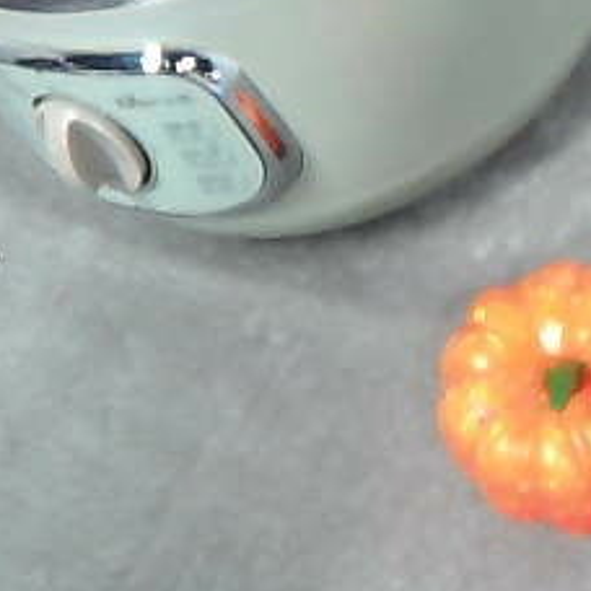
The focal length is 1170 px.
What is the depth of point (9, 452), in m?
0.451
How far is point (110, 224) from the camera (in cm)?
48.0
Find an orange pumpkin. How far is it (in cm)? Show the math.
Pixel: (574, 405)
Endpoints: (575, 263), (575, 532)
Apparent size = 532 - 263 = 269 px
Actual size ≈ 7.9 cm
Distance from the camera = focal length × actual size / apparent size = 1170 × 7.9 / 269 = 34.4 cm
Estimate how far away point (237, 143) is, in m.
0.359
